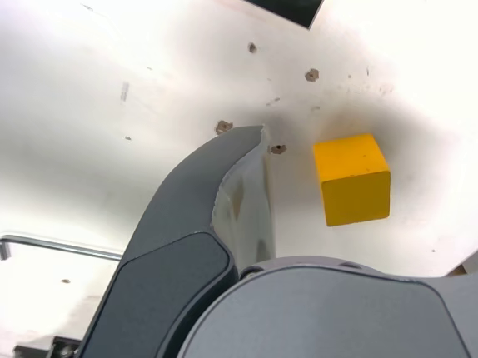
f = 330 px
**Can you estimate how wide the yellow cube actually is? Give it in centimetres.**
4.0 cm

